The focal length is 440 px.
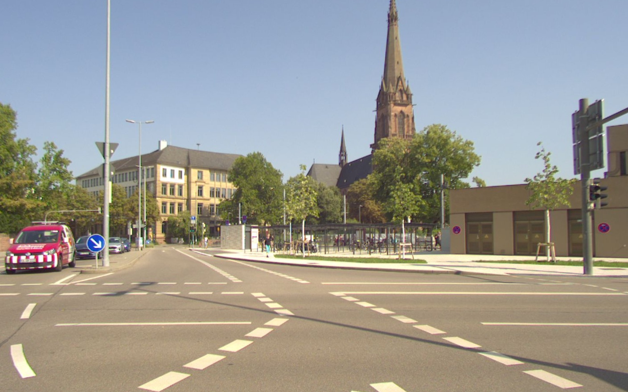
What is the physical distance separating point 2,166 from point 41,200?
24.8 feet

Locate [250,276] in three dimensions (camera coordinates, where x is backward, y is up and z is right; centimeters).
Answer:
(-1424, -255, -208)

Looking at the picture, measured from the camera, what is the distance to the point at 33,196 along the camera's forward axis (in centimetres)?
6191

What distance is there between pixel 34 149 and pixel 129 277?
6277cm

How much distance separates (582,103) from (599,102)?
50cm

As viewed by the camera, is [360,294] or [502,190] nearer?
[360,294]

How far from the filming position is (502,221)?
101 feet

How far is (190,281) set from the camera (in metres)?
12.1

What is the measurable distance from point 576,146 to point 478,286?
9.87 meters

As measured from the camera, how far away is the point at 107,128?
16.1 meters

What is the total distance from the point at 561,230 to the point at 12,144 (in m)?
63.5

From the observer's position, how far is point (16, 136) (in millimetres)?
58432

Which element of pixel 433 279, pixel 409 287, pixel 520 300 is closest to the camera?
pixel 520 300

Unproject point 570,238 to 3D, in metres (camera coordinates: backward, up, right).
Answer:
(-28.79, -2.60, 15.57)

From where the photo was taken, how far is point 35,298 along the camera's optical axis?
8706mm

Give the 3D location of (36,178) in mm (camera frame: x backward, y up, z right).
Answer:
(-60164, 2514, -39546)

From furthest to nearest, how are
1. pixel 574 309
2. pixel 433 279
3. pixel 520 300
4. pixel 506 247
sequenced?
pixel 506 247
pixel 433 279
pixel 520 300
pixel 574 309

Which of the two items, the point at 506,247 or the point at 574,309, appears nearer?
the point at 574,309

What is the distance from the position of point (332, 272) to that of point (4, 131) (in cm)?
6440

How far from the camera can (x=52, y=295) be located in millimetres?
9204

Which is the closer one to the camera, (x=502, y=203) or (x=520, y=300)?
(x=520, y=300)

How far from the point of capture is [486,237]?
103 ft

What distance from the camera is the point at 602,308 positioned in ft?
28.2
